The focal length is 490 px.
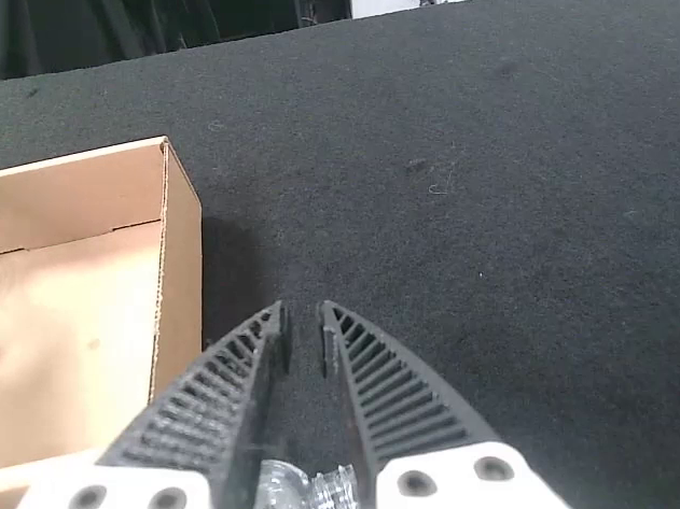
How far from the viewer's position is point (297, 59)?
1.114 ft

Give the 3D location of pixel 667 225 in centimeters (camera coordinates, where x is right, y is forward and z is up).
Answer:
(15.4, 23.1, 1.4)

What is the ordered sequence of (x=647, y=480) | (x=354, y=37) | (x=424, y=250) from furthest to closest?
(x=354, y=37), (x=424, y=250), (x=647, y=480)

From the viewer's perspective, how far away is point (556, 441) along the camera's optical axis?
18.2cm

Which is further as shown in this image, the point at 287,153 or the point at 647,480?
the point at 287,153

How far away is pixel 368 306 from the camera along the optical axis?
0.22 m

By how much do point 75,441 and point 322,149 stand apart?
0.19 metres

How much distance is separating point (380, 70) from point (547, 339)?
0.671 feet

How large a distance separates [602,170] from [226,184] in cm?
20.1

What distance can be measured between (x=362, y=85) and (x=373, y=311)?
165 mm

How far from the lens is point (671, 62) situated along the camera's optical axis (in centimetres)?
29.8

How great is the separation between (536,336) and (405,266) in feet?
0.21

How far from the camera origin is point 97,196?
24.4cm

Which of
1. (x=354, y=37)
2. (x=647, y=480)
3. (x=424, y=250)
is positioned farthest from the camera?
(x=354, y=37)

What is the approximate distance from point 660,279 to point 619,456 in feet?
0.27

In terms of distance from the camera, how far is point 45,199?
24.1 cm

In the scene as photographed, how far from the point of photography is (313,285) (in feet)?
0.76

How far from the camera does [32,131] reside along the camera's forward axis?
0.33 m

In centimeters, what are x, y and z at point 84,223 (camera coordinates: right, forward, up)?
(-13.5, 25.7, 1.7)

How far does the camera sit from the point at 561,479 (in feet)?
0.57

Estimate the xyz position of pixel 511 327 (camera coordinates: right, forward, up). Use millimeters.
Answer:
(73, 209, -31)
